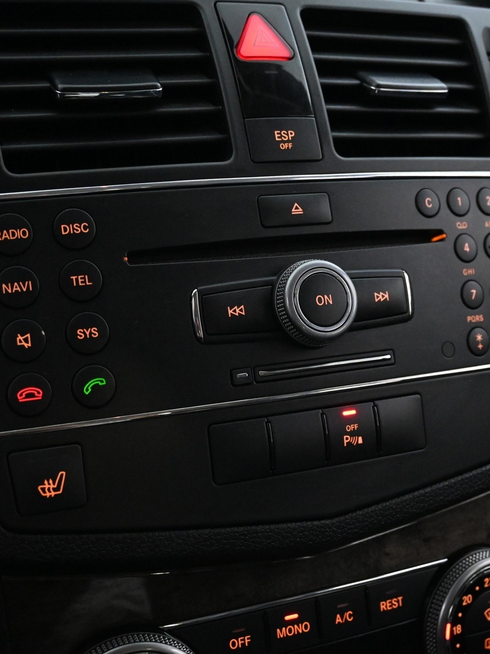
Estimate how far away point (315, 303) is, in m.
0.35
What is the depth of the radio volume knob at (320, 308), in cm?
35.2
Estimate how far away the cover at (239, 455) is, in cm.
35.1
